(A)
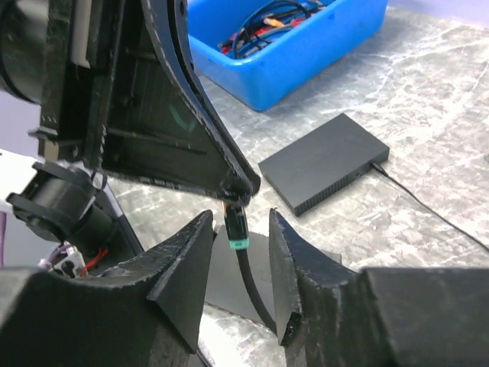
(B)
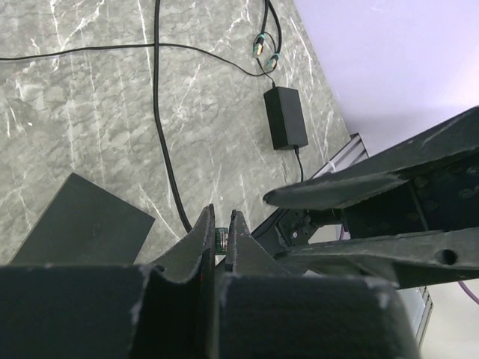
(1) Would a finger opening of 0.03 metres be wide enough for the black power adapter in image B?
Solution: No.
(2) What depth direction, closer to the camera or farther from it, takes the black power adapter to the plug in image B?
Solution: Closer.
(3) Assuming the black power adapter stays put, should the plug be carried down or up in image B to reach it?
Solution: Up.
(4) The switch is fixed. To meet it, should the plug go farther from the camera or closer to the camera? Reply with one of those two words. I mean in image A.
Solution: Farther.
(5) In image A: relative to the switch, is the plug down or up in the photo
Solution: Down.
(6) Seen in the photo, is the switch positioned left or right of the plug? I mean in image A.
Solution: Right.
